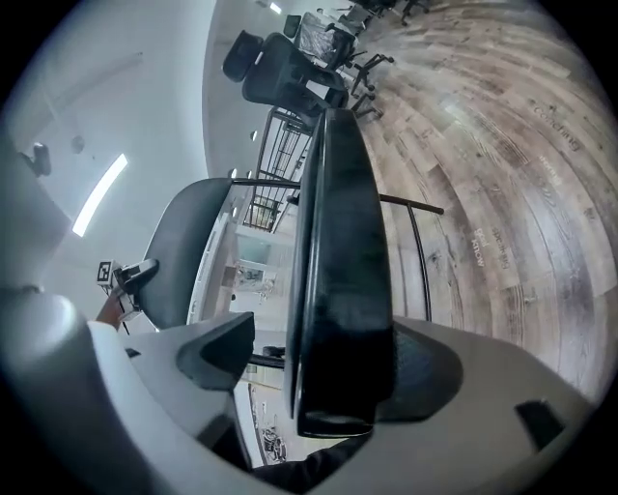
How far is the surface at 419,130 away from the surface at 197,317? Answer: ~1.389 m
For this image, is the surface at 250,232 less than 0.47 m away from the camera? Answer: no
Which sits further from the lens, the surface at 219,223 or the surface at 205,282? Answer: the surface at 219,223
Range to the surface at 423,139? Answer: ~0.521 m
